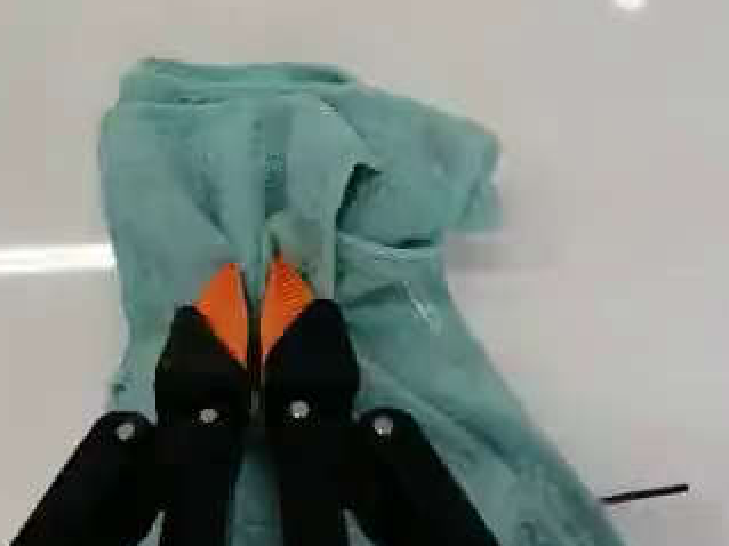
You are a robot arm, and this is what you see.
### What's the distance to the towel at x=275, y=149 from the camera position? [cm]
The depth is 18.7 cm.

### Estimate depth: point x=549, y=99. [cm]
Roughly 21.4 cm.

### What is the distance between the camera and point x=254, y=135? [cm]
Approximately 18.6 cm.

